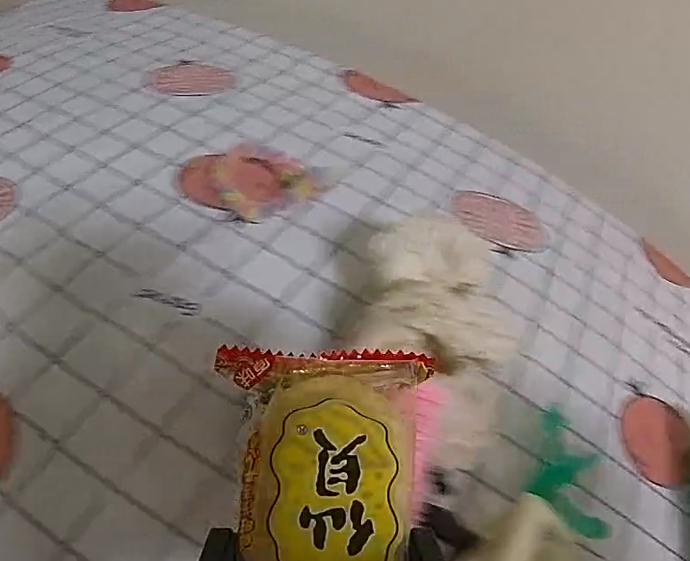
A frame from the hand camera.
**is the spot at 7,247 behind the yellow snack packet at 324,506 depth-wise
(yes/no)**
yes

**Determine the distance from the yellow snack packet at 324,506 to the pastel candy at 257,190. Tell me briefly.**
Somewhere around 22.8 cm.

**Say the depth of the spot at 581,50. Tell me briefly.**
I'd say 42.5 cm.

**What's the camera depth reading for the pastel candy at 257,190? Tell me briefly.**
Estimated at 30.6 cm.

**does the spot at 194,323 sit further than 50 cm away from the lens
(yes/no)**
no

**How far does the camera sit from the spot at 303,309? Tell me briefly.**
It's roughly 26.2 cm from the lens.

**Which has the larger depth value, the spot at 172,388 or the spot at 337,540? Tell me briefly.**
The spot at 172,388 lies farther out.

**If you stretched a string from the spot at 172,388 straight to the spot at 581,50, how long would it be? Tell me briefly.**
They're about 43.3 cm apart.

